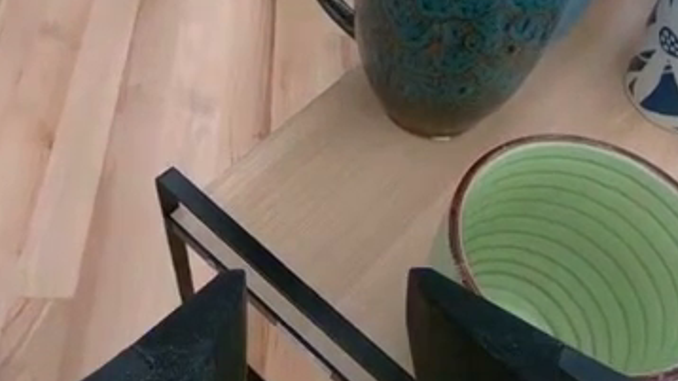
(1) I need the green mug lined up with the gripper without moving the gripper. Should I move it left or right, as it appears in the image?
Solution: left
(2) Would the fingertips overshoot the level of the green mug were the gripper moved 20 cm forward along its axis?
Solution: Yes
